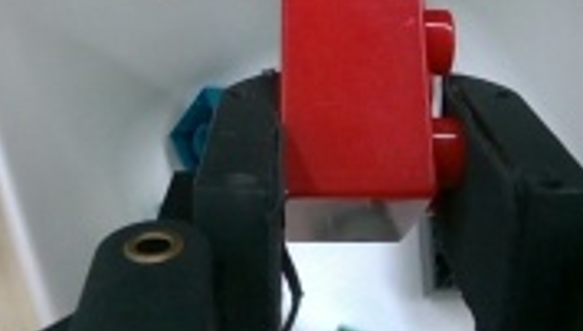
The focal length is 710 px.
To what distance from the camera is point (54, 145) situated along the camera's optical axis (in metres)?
0.199

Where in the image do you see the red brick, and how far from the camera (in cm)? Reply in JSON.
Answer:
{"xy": [358, 83], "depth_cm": 9.1}

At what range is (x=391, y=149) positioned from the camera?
0.090m

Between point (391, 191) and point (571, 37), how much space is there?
19.0 centimetres

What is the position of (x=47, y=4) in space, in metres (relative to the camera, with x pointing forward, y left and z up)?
(0.201, 0.070, 0.046)

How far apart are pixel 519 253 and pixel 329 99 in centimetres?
3.0

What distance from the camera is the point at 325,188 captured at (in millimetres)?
89

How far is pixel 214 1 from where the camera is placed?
9.87 inches

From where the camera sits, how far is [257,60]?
30.2 centimetres

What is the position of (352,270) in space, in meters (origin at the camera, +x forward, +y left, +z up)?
(0.284, -0.024, -0.040)

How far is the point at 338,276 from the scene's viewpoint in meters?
0.284

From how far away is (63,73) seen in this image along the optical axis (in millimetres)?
221

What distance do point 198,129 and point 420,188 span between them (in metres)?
0.202

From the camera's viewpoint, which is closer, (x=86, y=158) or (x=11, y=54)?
(x=11, y=54)

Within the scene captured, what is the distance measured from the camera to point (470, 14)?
29.4cm

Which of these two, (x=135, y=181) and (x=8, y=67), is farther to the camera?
(x=135, y=181)

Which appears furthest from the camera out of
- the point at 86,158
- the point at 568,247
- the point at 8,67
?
the point at 86,158

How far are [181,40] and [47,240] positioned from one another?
12.3 cm
